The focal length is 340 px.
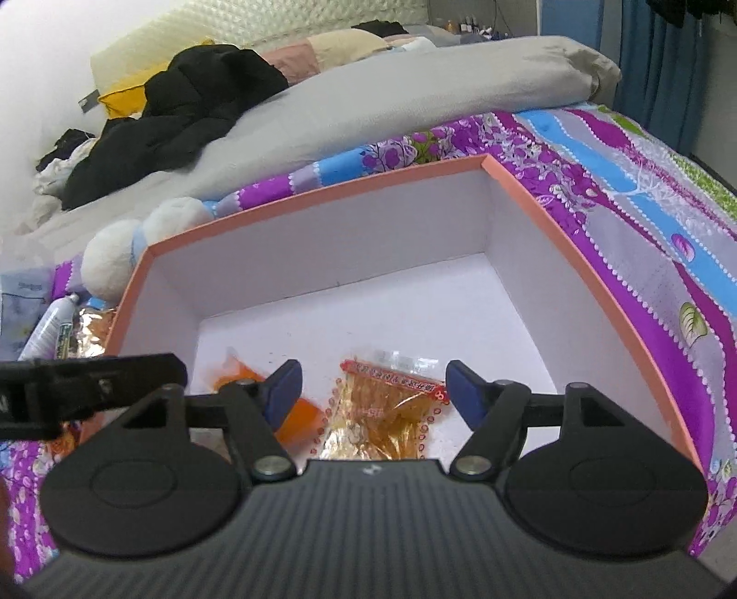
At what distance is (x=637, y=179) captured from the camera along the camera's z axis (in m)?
0.393

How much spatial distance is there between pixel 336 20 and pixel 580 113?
1.362 m

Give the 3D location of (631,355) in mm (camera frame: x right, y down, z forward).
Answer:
(132, 36, 137)

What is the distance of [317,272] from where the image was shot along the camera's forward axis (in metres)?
0.333

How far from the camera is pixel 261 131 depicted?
0.564m

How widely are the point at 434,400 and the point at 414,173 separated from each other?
0.600ft

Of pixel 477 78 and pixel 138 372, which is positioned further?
pixel 477 78

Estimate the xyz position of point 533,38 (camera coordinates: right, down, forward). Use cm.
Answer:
(40.3, -62.5, 62.5)

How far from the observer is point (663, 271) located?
245 millimetres

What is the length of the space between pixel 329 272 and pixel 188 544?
0.307m

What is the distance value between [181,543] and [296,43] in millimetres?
1153

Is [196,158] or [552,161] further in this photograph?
[196,158]

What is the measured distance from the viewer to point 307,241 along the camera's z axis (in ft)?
1.001

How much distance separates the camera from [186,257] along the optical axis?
292 mm

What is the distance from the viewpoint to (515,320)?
0.946 ft

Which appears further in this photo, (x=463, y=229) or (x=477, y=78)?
(x=477, y=78)

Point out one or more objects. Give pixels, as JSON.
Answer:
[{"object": "clear packet", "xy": [384, 409]}]

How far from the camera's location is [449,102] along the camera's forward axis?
1.675ft
